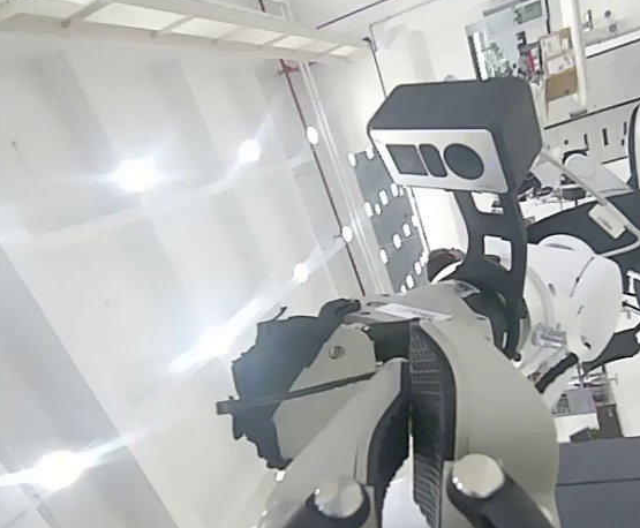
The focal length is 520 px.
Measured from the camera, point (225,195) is 6.40 metres away.
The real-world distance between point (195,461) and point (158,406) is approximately 0.69 metres.
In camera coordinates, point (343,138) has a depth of 7.63 metres.
